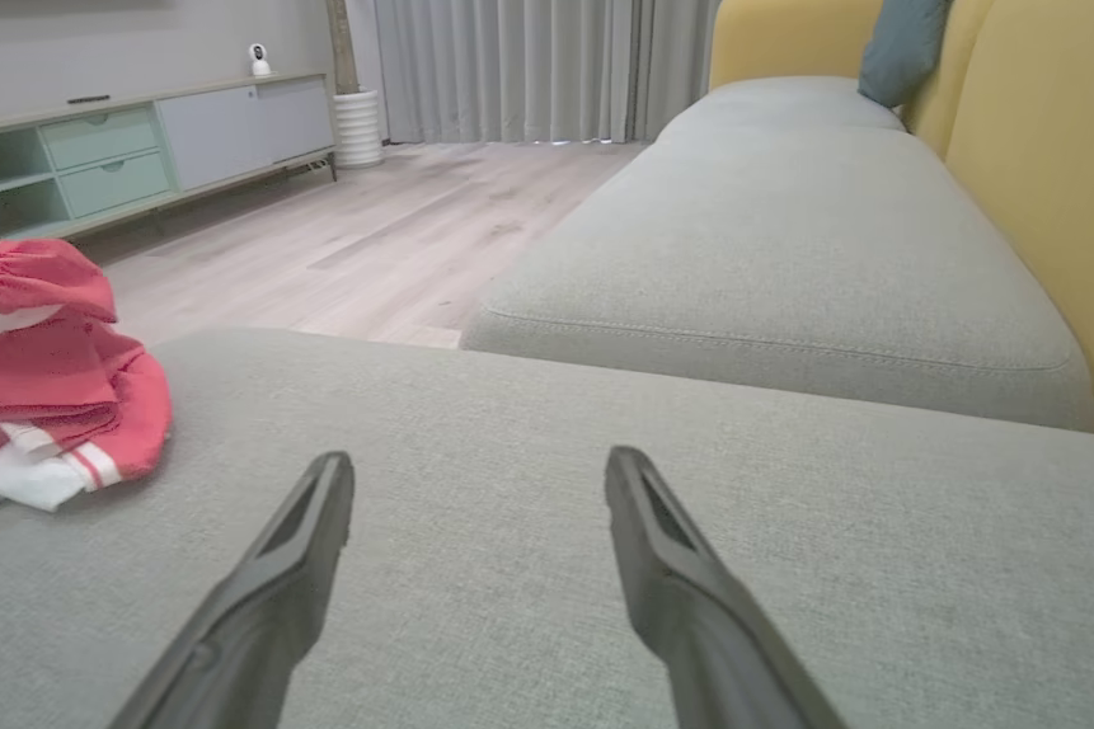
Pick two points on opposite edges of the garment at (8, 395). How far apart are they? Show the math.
Actual size ≈ 15.2 cm
Edge pixels: (7, 496), (11, 241)
Apparent size = √((11 - 7)² + (496 - 241)²) = 255 px
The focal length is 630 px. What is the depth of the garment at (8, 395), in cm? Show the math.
Distance from the camera = focal length · actual size / apparent size = 630 · 15.2 / 255 = 37.6 cm
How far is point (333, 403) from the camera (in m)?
0.419
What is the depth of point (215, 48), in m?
2.824
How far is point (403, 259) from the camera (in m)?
1.958
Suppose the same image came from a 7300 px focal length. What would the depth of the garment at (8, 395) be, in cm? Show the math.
Distance from the camera = focal length · actual size / apparent size = 7300 · 15.2 / 255 = 435.1 cm
